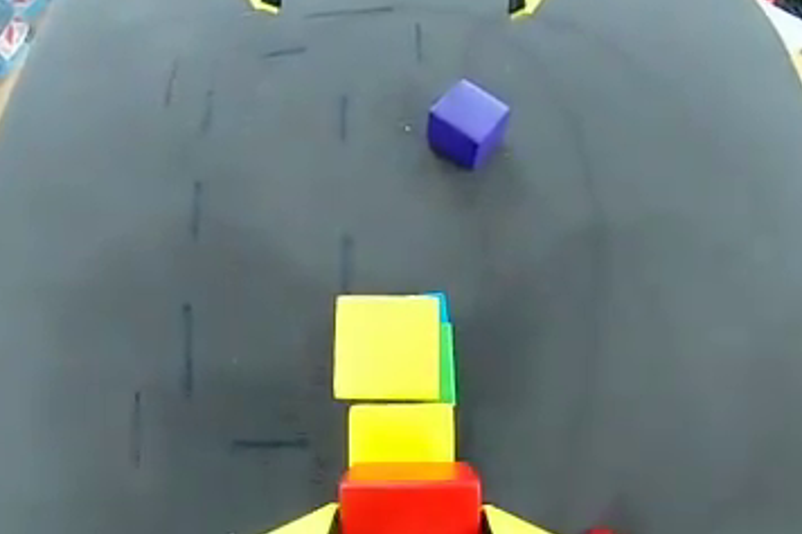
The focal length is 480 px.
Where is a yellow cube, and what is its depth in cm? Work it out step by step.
Position in the image: (384, 334)
Edges: (334, 348), (440, 348)
Apparent size = 440 - 334 = 106 px
True size ≈ 3.1 cm
Distance from the camera = focal length · true size / apparent size = 480 · 3.1 / 106 = 14.0 cm
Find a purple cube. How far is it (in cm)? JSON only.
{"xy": [469, 118], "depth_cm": 21.6}
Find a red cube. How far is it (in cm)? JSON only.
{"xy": [411, 514], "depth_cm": 10.3}
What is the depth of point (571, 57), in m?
0.258
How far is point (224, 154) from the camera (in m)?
0.244
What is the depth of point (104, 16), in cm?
26.7
